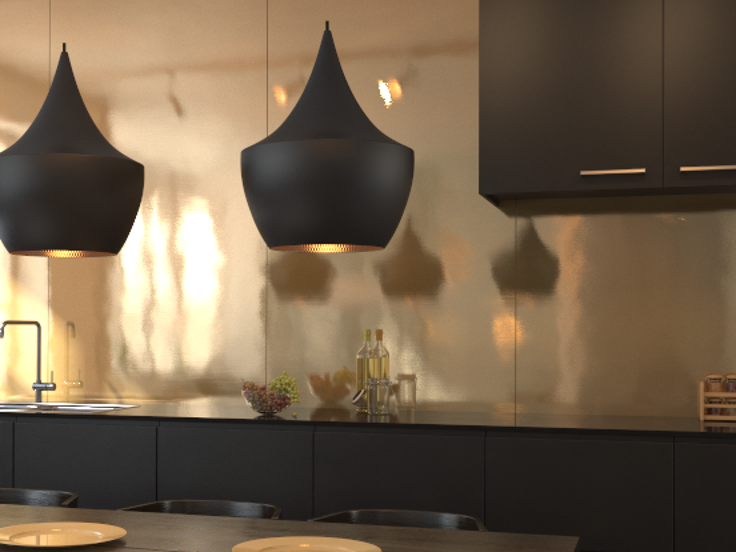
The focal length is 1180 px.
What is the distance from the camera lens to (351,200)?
2631 millimetres

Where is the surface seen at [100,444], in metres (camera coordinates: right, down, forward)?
(-1.05, 0.66, 4.53)

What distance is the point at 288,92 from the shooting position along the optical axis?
5154mm

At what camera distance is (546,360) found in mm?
4841

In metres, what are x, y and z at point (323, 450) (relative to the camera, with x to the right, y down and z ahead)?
(-0.16, 0.64, 4.32)

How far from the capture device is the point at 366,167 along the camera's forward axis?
2.63 meters

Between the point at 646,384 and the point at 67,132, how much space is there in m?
2.74

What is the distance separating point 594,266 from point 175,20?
2.14 metres

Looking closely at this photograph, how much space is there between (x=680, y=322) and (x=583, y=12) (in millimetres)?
1261

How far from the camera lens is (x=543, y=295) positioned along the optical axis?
4854 millimetres

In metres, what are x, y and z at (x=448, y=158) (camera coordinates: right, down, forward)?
(0.33, -0.49, 4.97)

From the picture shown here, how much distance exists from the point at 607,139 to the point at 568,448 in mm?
1125

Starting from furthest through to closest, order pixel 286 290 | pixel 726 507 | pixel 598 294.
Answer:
pixel 286 290 → pixel 598 294 → pixel 726 507

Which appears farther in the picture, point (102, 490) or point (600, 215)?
point (600, 215)

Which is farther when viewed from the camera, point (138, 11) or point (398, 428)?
point (138, 11)

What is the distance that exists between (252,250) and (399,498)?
4.71 ft

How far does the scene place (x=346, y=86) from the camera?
2.79 meters

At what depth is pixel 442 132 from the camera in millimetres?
4986

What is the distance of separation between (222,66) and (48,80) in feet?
2.84

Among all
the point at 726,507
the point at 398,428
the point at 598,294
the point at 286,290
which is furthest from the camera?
the point at 286,290

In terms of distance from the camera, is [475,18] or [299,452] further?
[475,18]

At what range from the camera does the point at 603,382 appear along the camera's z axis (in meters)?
4.79

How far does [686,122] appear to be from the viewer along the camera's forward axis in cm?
430
